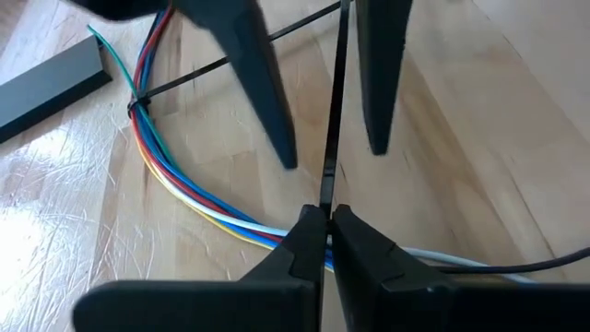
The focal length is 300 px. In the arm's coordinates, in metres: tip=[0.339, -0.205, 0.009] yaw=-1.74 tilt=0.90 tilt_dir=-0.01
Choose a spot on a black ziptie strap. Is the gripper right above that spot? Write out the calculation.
Black ziptie strap: pixel (327, 188)
Spot straight below the gripper: (330, 237)
Error right in the picture ~ 0.001 m
Error up in the picture ~ 0.019 m
Picture right, in the arm's axes = (cos(yaw), sin(yaw)) = (cos(-1.74), sin(-1.74)) = (-0.168, -0.986)
Picture up, in the arm's axes = (-sin(yaw), cos(yaw)) = (0.986, -0.168)
Move = error right * picture right + error up * picture up = 0.001 * (-0.168, -0.986) + 0.019 * (0.986, -0.168) = (0.019, -0.004) m
Target = tip + move = (0.339, -0.205) + (0.019, -0.004) = (0.358, -0.209) m
Length of the move = sqrt(0.019**2 + (-0.004)**2) = 0.019 m
Lined up (within 0.02 m)? 0.019 < 0.02, so yes
